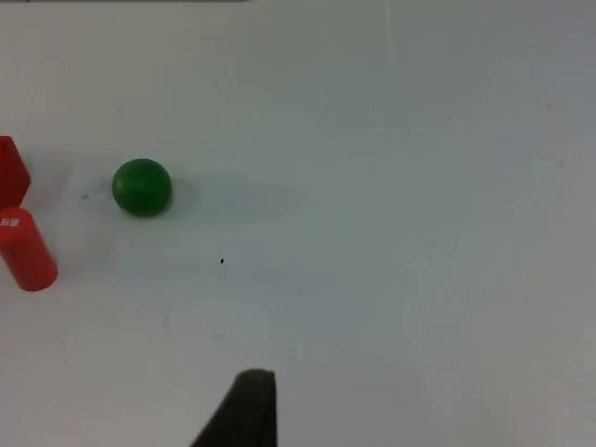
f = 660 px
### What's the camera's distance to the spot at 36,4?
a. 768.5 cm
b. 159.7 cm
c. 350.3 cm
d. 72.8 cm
d. 72.8 cm

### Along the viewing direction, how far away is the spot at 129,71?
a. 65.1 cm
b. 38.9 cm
a. 65.1 cm

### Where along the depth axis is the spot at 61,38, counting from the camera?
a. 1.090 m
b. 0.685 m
b. 0.685 m

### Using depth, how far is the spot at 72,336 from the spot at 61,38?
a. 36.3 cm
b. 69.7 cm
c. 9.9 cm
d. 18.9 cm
a. 36.3 cm

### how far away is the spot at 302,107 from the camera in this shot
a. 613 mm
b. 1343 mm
a. 613 mm

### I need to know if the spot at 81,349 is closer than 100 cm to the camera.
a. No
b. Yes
b. Yes

